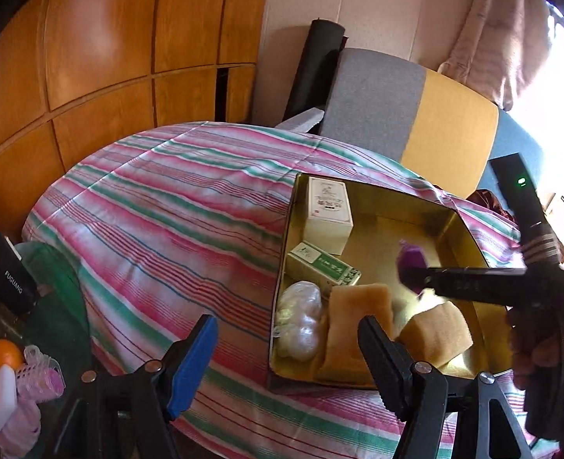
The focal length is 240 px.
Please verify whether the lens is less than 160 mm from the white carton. no
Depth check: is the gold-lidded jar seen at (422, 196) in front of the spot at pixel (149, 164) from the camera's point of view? gold-lidded jar not found
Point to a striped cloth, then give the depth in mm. (163, 223), 301 mm
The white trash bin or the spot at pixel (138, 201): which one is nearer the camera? not in frame
